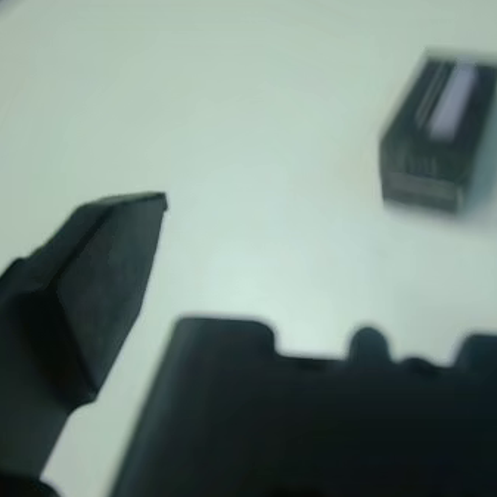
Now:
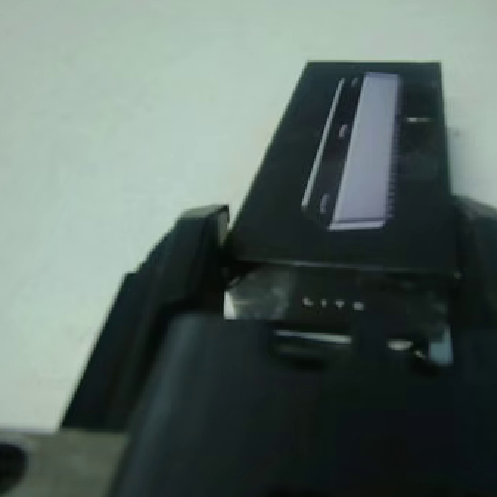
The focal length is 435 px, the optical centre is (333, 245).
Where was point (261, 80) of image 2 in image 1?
[396, 69]
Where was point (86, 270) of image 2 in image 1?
[300, 164]
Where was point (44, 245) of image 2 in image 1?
[279, 151]
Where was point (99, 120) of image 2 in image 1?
[302, 90]
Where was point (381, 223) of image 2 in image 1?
[448, 137]
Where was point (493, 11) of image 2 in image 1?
out of view
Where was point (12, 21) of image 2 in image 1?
[248, 28]
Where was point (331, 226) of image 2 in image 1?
[425, 137]
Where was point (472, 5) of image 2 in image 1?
out of view
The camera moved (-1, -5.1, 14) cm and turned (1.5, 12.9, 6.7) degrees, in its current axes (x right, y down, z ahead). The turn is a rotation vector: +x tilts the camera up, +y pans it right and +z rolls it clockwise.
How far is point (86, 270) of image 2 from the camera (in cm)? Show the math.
In image 1: (300, 164)
Lens distortion: small
Corrected for the turn = (300, 164) rotated by (-1.5, -12.9, -6.7) degrees = (189, 183)
Disparity in x = 189 - 86 = 103 px
Pixels from centre = 189 - 333 = -144 px
Depth = (focal length * move right - pixels from centre * move ahead) / disparity = (435 * (-1) - (-144) * 14) / 103 = (-435 - (-2016)) / 103 = 1581 / 103 = 15.3 cm
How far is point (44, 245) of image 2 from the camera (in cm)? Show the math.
In image 1: (279, 151)
Lens distortion: small
Corrected for the turn = (279, 151) rotated by (-1.5, -12.9, -6.7) degrees = (165, 171)
Disparity in x = 165 - 44 = 121 px
Pixels from centre = 165 - 333 = -168 px
Depth = (focal length * move right - pixels from centre * move ahead) / disparity = (435 * (-1) - (-168) * 14) / 121 = (-435 - (-2352)) / 121 = 1917 / 121 = 15.8 cm
